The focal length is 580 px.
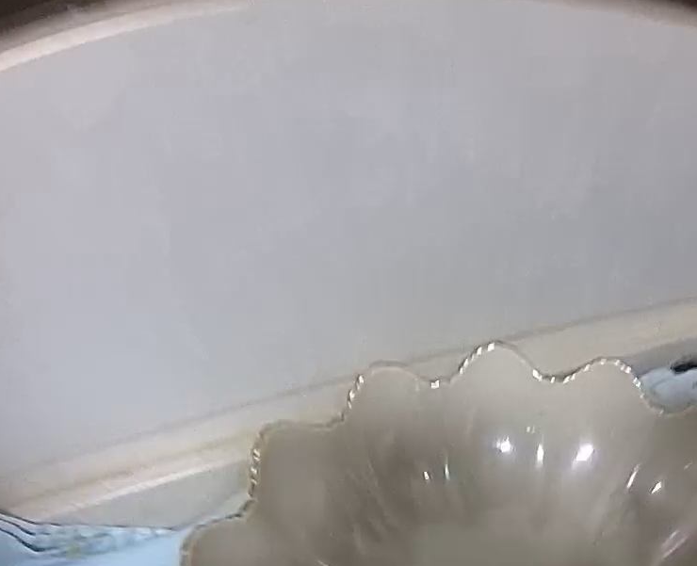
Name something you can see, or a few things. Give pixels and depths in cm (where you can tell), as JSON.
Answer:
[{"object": "white backsplash", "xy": [318, 196], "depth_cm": 23.4}, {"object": "scalloped glass bowl", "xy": [506, 478]}]

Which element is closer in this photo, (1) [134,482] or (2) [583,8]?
(2) [583,8]

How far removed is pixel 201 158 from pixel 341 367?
0.13 m

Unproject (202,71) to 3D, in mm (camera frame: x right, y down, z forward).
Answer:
(-52, -78, 194)

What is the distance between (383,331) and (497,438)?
7.7cm

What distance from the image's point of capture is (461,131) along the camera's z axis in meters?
0.24

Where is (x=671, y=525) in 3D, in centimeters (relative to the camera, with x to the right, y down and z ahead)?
(15.7, 11.1, 23.1)

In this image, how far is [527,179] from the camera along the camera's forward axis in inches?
10.22

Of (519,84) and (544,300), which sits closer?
(519,84)

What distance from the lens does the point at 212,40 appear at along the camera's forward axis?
7.43 inches

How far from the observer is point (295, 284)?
9.90 inches

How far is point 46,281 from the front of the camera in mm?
210

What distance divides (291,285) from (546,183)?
0.13 metres

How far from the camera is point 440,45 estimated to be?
8.44 inches

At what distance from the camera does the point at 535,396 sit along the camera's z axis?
0.27 m

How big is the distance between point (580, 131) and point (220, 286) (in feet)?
0.58

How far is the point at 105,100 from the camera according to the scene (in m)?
0.19
